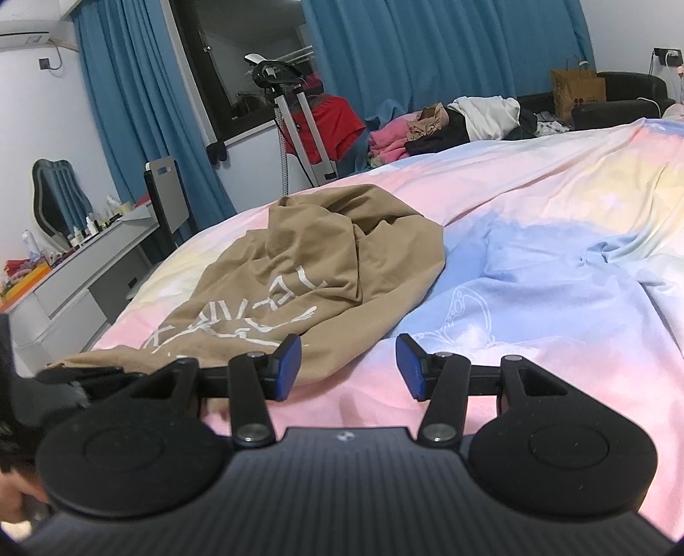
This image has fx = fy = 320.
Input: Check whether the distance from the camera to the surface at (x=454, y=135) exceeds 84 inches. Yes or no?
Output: No
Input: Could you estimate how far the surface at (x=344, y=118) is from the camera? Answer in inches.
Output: 47.7 inches
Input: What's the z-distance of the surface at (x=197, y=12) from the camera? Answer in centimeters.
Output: 134.2 centimeters
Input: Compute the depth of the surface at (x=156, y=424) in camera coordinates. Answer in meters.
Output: 0.052 meters
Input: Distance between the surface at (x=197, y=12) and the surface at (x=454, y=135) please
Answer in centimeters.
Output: 174.4 centimeters
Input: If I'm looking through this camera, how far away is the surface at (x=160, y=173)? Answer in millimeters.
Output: 1193 millimeters
